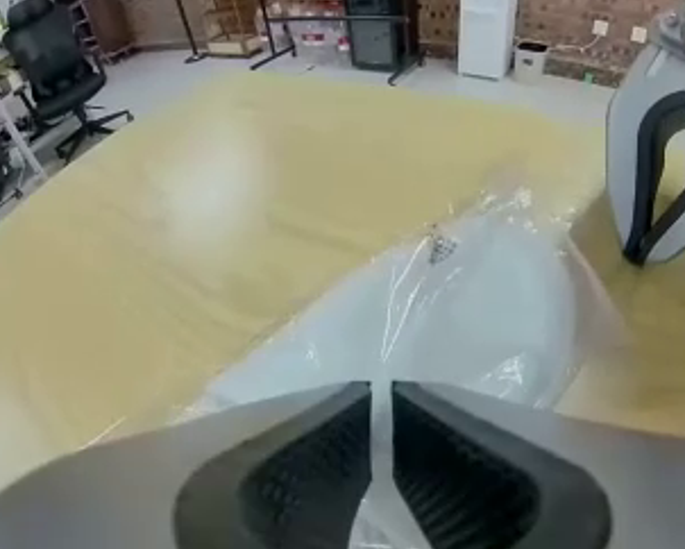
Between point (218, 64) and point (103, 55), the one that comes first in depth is point (218, 64).
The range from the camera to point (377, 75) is 79.3 inches.
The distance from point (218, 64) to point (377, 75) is 64.1 inches.
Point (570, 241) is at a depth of 6.8 inches.
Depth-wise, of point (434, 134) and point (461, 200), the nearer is point (461, 200).
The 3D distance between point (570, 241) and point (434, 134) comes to 5.7 inches.
